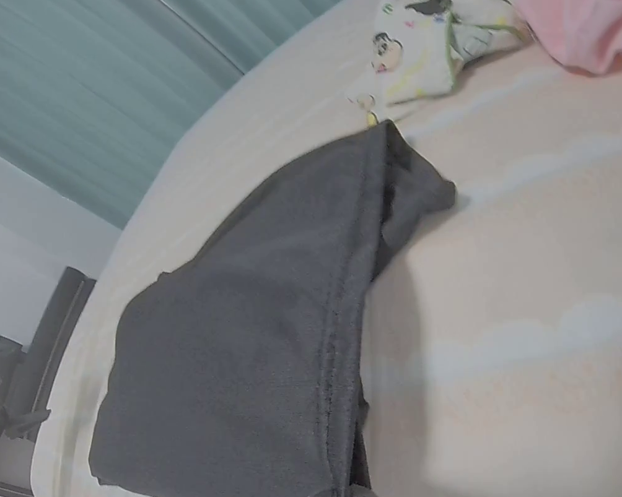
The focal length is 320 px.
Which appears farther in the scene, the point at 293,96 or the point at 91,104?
the point at 91,104

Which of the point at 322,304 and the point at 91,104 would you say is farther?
the point at 91,104

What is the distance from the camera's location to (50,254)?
1931 millimetres

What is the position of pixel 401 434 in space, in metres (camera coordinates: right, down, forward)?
(0.031, 0.063, 0.096)

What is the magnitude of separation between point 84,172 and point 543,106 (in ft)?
8.349

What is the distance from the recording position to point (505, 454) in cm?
7.0

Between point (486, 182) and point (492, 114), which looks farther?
point (492, 114)

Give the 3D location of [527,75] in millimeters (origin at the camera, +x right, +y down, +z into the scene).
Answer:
(124, -110, 163)

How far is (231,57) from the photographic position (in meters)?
1.482

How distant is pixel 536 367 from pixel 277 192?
18.9cm

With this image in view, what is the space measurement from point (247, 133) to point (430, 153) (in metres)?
0.393

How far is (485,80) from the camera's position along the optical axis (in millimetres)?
187

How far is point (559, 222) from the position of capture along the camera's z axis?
0.103m

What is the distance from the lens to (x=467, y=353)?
9.9 centimetres

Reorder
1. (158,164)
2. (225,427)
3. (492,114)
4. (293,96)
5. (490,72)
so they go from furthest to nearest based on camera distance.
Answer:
(158,164)
(293,96)
(490,72)
(492,114)
(225,427)

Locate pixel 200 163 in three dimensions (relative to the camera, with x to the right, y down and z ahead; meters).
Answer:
(-0.224, -0.179, 0.653)

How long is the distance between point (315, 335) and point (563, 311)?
0.095 meters

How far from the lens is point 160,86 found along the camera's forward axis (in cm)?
159.1

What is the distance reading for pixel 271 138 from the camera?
396 mm

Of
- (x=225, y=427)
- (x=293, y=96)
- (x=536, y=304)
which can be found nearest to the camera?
(x=536, y=304)

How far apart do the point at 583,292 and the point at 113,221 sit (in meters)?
2.803

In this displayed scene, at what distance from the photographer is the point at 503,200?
127 millimetres

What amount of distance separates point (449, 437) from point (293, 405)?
0.064m
